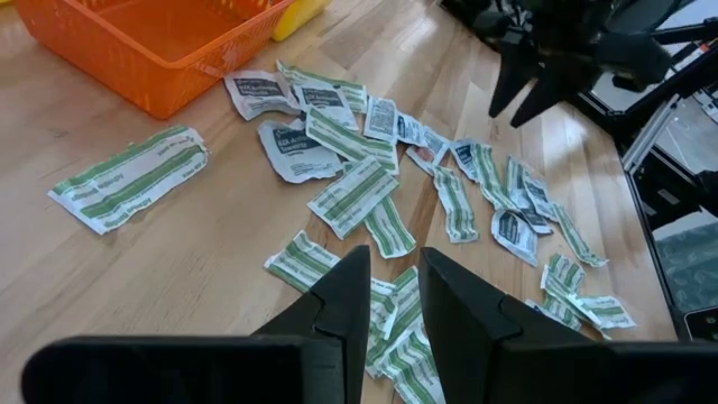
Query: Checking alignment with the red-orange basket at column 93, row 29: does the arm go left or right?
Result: left
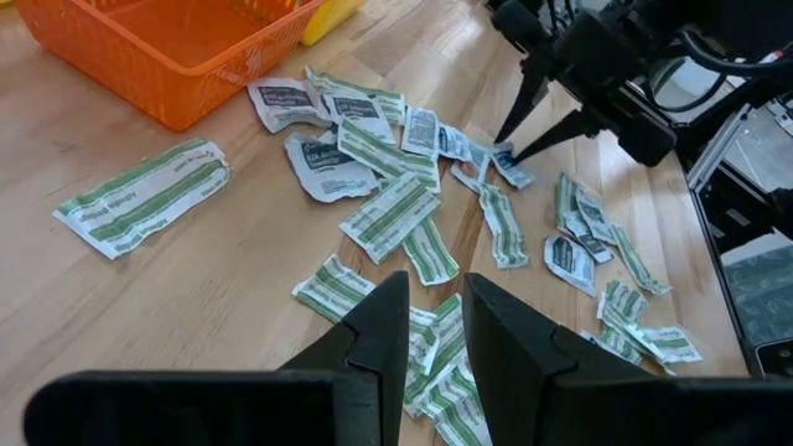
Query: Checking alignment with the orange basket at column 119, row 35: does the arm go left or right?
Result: left
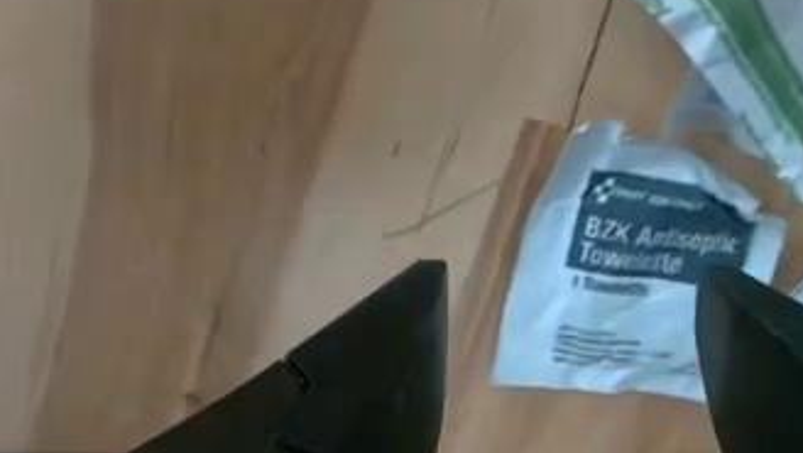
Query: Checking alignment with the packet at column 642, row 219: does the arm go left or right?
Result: right
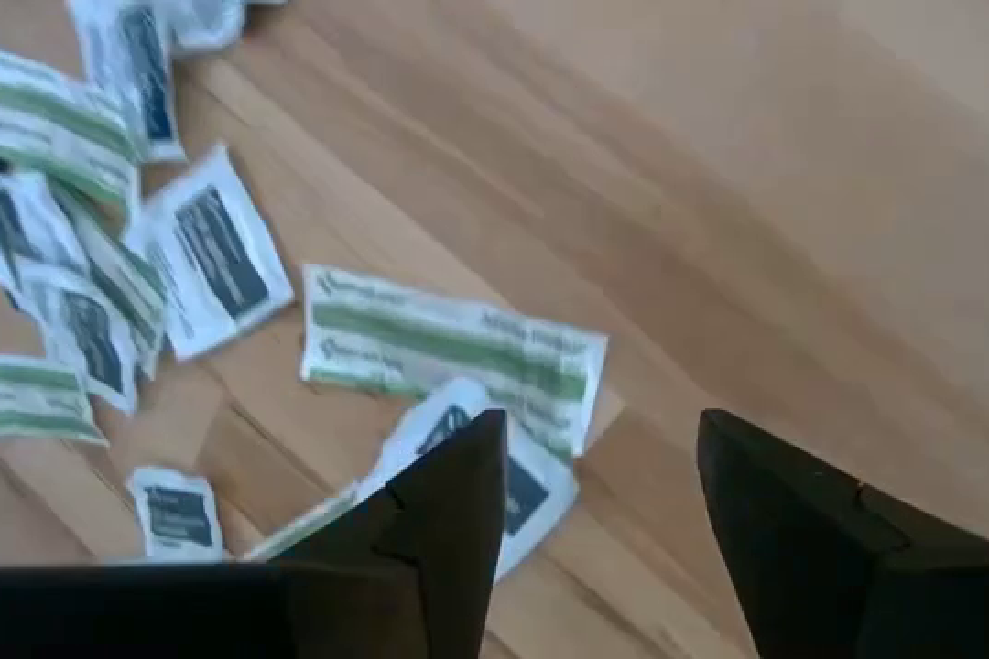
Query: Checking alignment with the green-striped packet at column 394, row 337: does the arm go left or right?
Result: left
